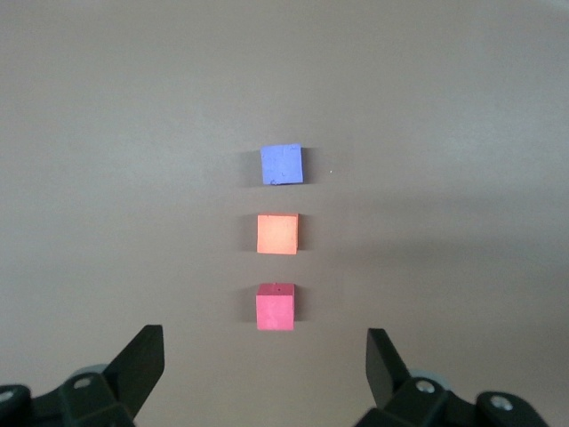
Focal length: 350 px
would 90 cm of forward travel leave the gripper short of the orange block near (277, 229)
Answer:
no
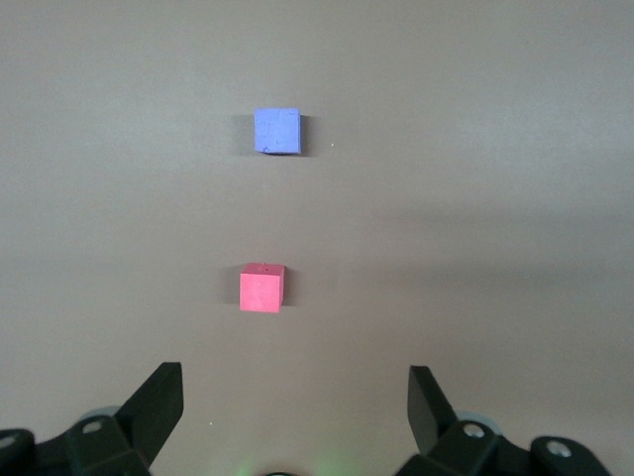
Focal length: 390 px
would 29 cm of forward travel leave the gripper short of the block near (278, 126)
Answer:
yes
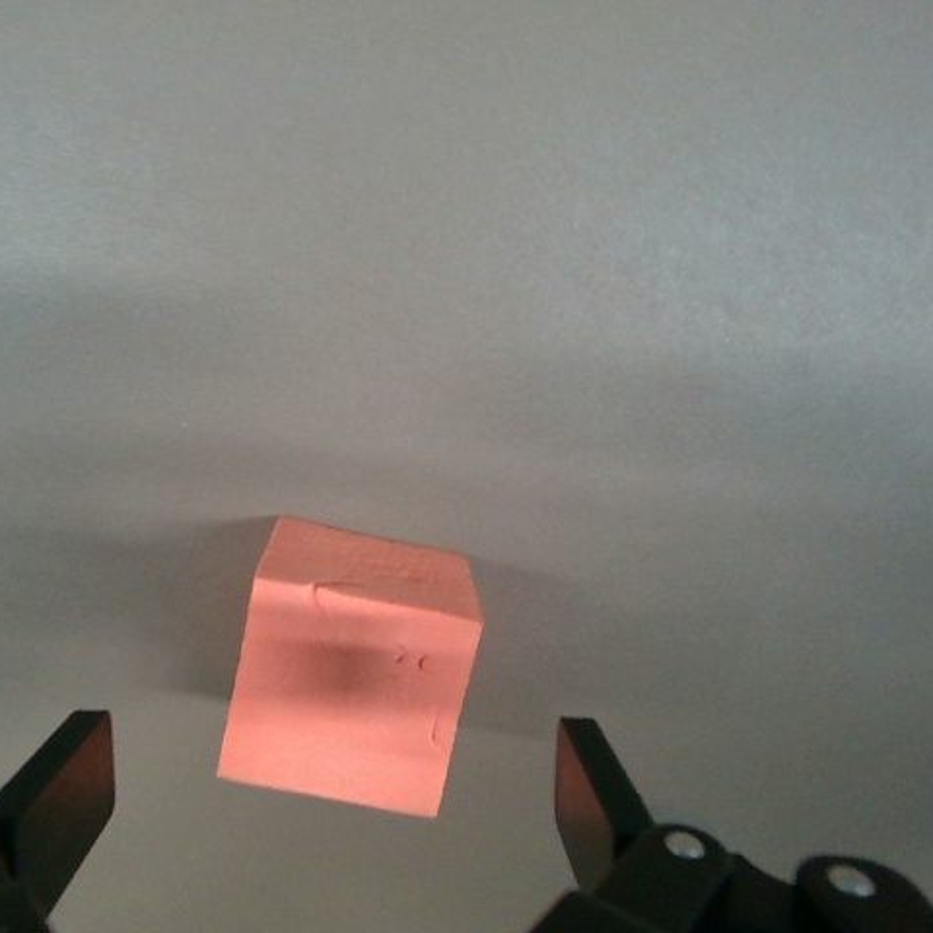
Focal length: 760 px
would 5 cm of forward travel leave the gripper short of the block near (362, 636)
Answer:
no
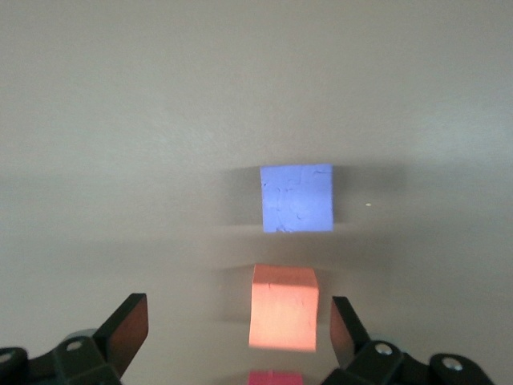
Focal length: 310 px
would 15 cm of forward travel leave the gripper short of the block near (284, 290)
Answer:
no
